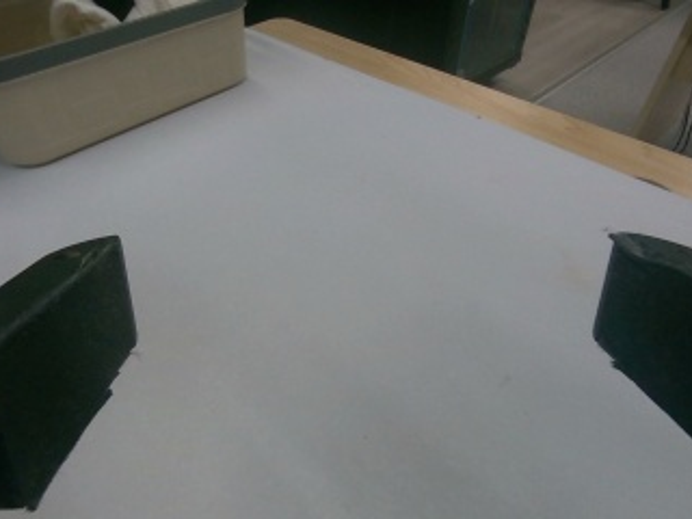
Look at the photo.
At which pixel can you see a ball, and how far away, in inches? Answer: I can't see the ball here.
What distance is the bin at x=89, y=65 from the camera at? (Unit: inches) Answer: The distance between the lens and the bin at x=89, y=65 is 14.3 inches.
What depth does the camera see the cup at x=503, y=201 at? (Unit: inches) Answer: I don't see the cup anywhere in the frame.
